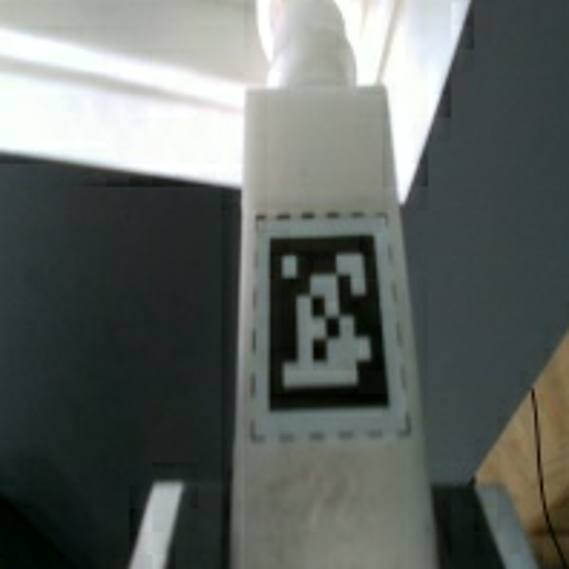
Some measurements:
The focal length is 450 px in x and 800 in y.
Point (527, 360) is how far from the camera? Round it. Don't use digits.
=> eleven inches
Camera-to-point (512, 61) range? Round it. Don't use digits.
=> seven inches
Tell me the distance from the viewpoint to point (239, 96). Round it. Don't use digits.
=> six inches
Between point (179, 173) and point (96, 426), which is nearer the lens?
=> point (179, 173)
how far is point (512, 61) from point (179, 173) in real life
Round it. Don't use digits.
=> five inches
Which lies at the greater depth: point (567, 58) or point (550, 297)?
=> point (550, 297)
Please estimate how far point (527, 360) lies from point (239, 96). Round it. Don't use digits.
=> nine inches
